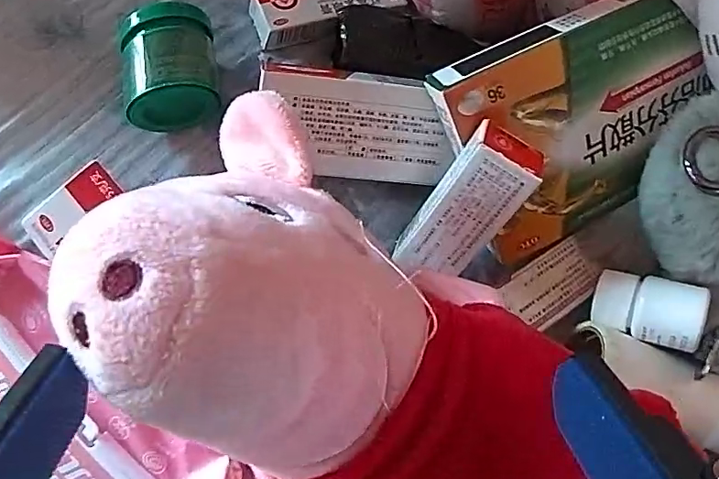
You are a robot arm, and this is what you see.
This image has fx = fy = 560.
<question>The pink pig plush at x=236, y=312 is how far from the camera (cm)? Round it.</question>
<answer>10 cm.</answer>
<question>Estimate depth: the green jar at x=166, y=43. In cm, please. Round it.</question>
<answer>21 cm.</answer>
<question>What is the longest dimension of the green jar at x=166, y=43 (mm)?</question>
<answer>54 mm.</answer>
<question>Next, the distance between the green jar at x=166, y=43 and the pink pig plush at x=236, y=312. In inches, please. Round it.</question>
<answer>6 in.</answer>
